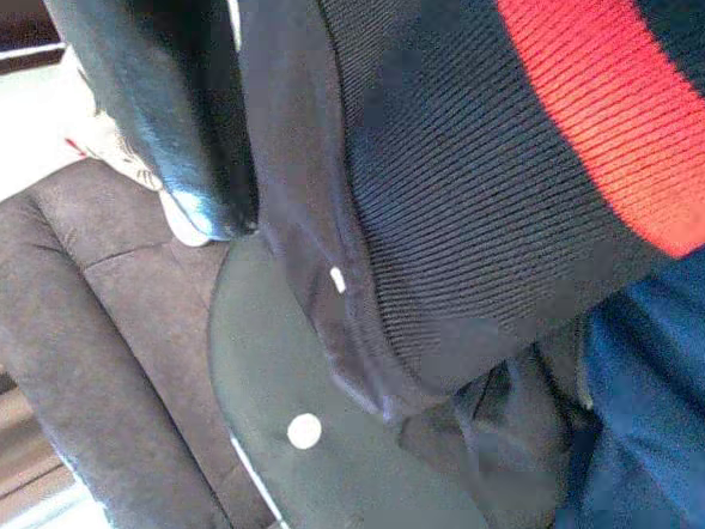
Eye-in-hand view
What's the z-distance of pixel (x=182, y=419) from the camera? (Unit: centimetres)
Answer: 75.2
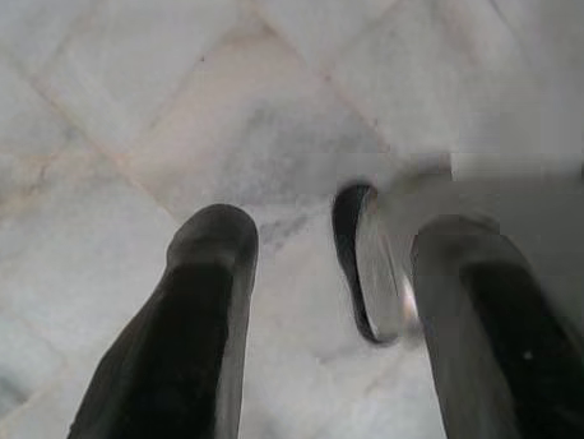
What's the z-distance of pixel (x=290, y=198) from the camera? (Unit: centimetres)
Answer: 59.9
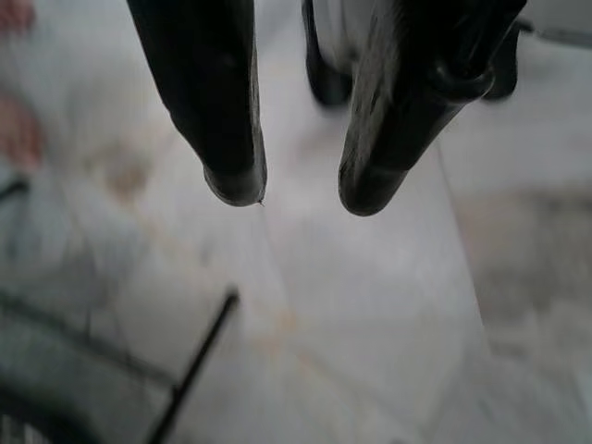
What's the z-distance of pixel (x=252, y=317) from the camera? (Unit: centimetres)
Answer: 66.4
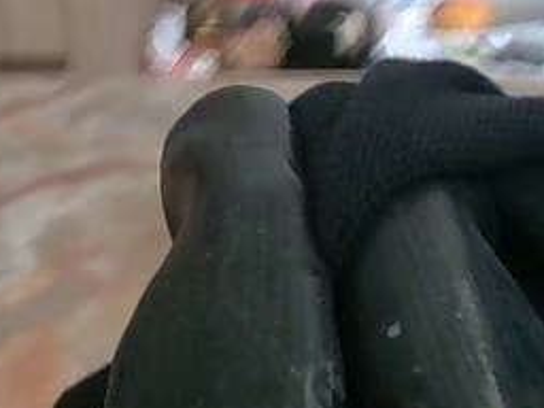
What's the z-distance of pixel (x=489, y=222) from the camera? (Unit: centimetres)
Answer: 8.5
